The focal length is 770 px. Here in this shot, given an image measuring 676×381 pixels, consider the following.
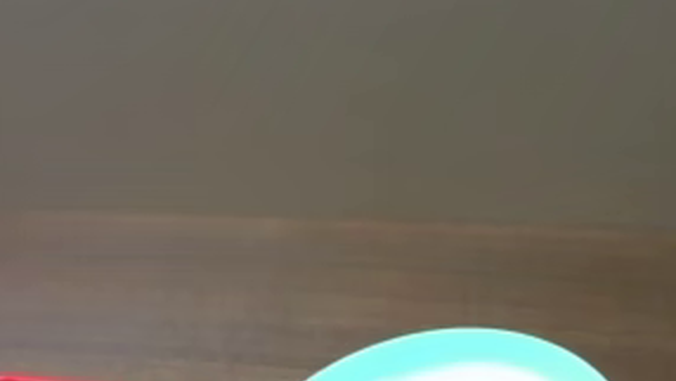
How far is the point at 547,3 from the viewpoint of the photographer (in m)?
0.554

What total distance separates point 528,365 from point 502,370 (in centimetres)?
1.5

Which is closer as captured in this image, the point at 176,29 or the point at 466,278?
the point at 466,278

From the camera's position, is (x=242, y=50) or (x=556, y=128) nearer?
(x=556, y=128)

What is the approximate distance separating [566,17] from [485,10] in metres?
0.061

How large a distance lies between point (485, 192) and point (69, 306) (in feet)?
1.083

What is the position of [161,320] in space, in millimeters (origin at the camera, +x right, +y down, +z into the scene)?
(-120, 93, 570)

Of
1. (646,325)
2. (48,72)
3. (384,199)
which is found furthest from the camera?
(48,72)

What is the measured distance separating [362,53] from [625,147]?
220 millimetres

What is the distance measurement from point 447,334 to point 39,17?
0.518 meters

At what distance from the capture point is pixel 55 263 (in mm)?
698

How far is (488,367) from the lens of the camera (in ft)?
1.255

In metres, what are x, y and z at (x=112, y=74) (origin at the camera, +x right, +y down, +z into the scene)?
(-0.191, -0.100, 0.735)

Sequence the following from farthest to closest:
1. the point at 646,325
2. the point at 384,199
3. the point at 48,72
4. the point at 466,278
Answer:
the point at 48,72 > the point at 384,199 > the point at 466,278 > the point at 646,325

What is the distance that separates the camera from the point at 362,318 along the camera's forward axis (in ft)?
1.709

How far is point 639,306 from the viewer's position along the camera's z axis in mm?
475

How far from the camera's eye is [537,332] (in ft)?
1.529

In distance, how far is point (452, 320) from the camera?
50.0cm

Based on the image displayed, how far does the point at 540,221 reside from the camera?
0.616 meters

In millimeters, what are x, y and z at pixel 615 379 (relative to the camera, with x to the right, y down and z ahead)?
(156, 106, 406)

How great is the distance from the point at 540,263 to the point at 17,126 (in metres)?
0.522

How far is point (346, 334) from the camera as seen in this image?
1.654 feet

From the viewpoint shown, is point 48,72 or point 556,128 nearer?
point 556,128
